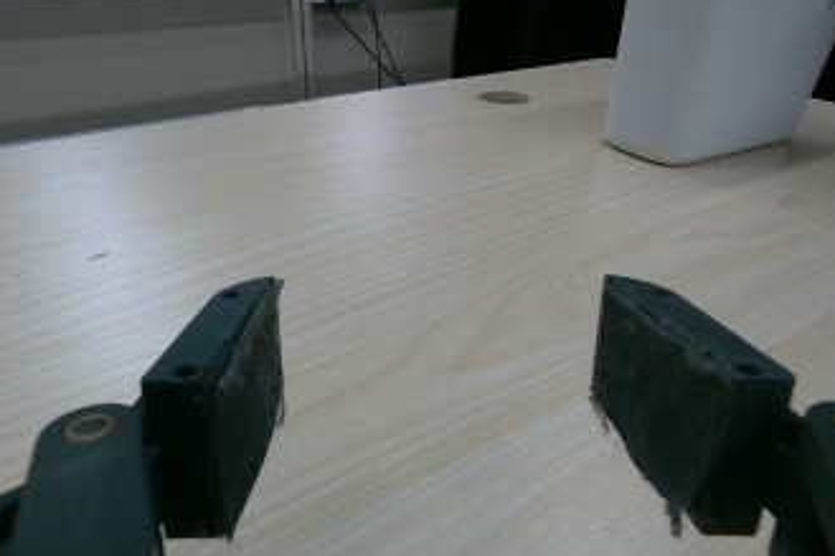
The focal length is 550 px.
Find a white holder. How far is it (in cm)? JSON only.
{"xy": [729, 57], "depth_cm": 32.0}
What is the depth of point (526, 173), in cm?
34.6
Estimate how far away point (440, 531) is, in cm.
13.8
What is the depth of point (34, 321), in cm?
20.9
